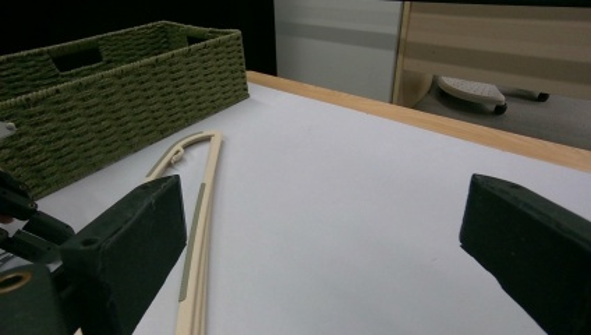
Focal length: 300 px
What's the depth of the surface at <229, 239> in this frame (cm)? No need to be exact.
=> It's roughly 30 centimetres from the lens.
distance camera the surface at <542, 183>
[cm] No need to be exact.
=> That's 34 centimetres.
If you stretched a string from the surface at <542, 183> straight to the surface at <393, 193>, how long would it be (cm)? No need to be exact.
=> About 17 centimetres.
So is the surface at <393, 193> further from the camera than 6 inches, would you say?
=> Yep
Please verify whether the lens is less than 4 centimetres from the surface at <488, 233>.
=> Nope
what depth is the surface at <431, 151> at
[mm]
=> About 403 millimetres.
